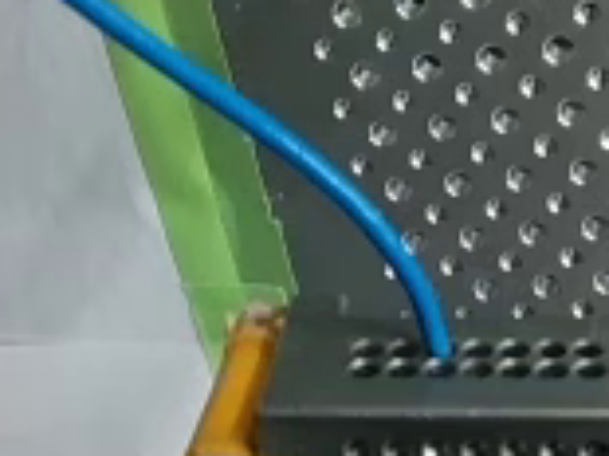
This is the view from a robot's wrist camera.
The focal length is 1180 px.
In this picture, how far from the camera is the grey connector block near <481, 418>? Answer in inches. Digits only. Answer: 4.2
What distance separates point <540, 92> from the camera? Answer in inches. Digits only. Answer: 13.4
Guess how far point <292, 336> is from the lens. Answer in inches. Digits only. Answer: 4.9
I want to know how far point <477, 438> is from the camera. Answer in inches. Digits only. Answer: 4.3
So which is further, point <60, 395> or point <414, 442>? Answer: point <60, 395>
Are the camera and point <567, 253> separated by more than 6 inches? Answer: Yes
